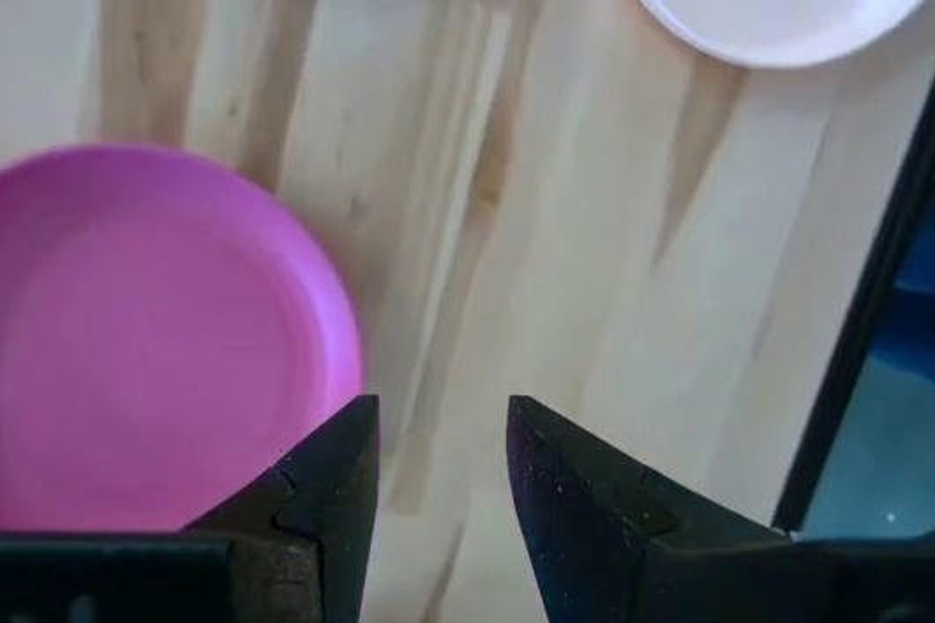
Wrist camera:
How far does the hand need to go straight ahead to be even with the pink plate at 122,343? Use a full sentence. The remaining forward travel before the fingers are even with the pink plate at 122,343 is 14.5 centimetres.
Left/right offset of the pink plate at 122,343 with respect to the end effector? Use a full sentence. Lining my fingers up with the pink plate at 122,343 takes a sideways move of 13.7 centimetres to the left.
